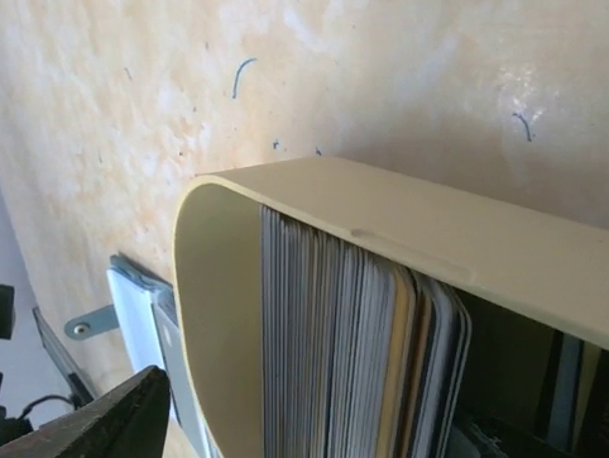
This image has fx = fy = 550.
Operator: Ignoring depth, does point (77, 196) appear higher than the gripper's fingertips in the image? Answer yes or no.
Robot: yes
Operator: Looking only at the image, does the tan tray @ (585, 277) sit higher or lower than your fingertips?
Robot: higher
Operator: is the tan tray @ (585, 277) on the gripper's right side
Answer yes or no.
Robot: yes
